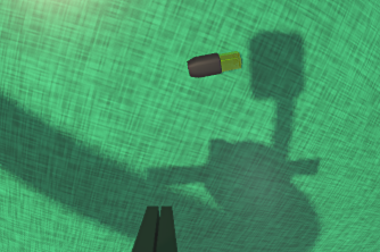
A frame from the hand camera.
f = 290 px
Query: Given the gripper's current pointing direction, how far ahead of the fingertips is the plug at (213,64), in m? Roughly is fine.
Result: 0.11 m
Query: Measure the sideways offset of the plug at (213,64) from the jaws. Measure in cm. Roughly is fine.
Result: 3 cm to the right
